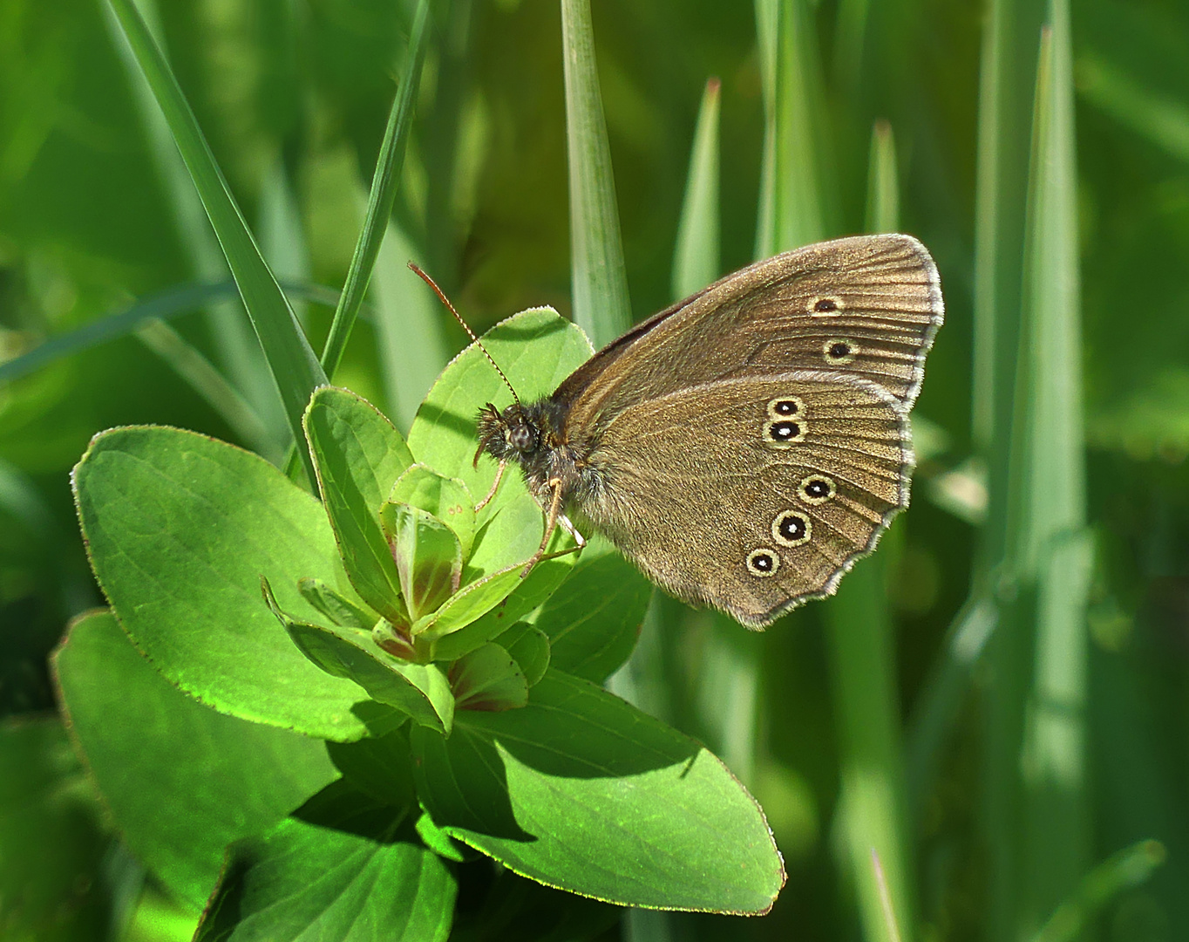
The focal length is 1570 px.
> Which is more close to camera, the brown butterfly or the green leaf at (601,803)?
the green leaf
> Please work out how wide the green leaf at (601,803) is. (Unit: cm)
about 0.9 centimeters
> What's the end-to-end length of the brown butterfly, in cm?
about 2.8 centimeters
